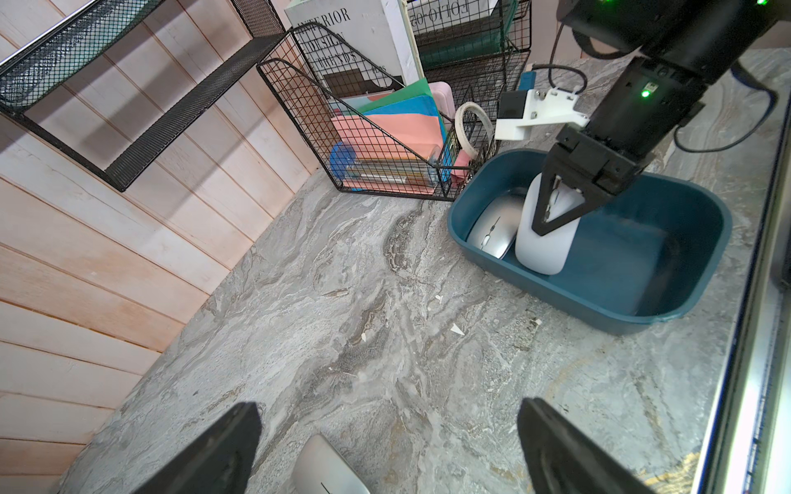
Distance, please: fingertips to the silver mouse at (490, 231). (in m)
approx. 0.32 m

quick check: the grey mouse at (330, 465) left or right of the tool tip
left

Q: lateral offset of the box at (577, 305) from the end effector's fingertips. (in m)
0.18 m to the right

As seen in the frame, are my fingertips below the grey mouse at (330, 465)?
no

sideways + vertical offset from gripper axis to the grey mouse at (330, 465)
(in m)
0.06 m to the left; 0.25 m down

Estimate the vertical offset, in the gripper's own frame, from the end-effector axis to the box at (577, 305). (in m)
0.08 m down

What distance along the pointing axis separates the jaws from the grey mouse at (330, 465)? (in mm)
approx. 110 mm

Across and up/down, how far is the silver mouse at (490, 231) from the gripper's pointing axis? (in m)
0.14 m to the right; 0.06 m down

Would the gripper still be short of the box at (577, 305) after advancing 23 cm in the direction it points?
no

